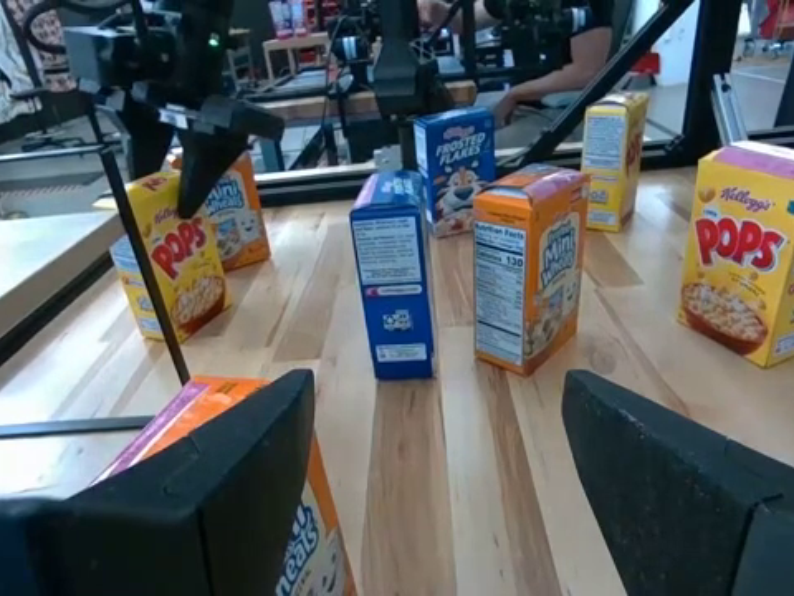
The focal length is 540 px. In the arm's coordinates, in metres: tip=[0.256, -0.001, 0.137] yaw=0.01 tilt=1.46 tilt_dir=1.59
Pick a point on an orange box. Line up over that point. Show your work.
Orange box: pixel (182, 416)
Going straight down, the gripper lands: below the image
Error right in the image ≈ -0.079 m
Error up in the image ≈ 0.040 m
Image right, in the arm's axes = (cos(yaw), sin(yaw)) = (cos(0.01), sin(0.01)) = (1.000, 0.010)
Image up, in the arm's axes = (-sin(yaw), cos(yaw)) = (-0.010, 1.000)
Move = error right · image right + error up · image up = -0.079 · (1.000, 0.010) + 0.040 · (-0.010, 1.000) = (-0.079, 0.039) m
Goal = tip + move = (0.256, -0.001) + (-0.079, 0.039) = (0.177, 0.038) m
Distance to move = √((-0.079)² + 0.039²) = 0.088 m
Lined up already (within 0.02 m)? 0.088 ≥ 0.02, so no
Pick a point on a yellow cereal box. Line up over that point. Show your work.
Yellow cereal box: pixel (778, 192)
Going straight down, the gripper lands: below the image
Error right in the image ≈ 0.201 m
Error up in the image ≈ 0.205 m
Image right, in the arm's axes = (cos(yaw), sin(yaw)) = (cos(0.01), sin(0.01)) = (1.000, 0.010)
Image up, in the arm's axes = (-sin(yaw), cos(yaw)) = (-0.010, 1.000)
Move = error right · image right + error up · image up = 0.201 · (1.000, 0.010) + 0.205 · (-0.010, 1.000) = (0.199, 0.207) m
Goal = tip + move = (0.256, -0.001) + (0.199, 0.207) = (0.455, 0.206) m
Distance to move = √(0.199² + 0.207²) = 0.287 m
Lined up already (within 0.02 m)? 0.287 ≥ 0.02, so no
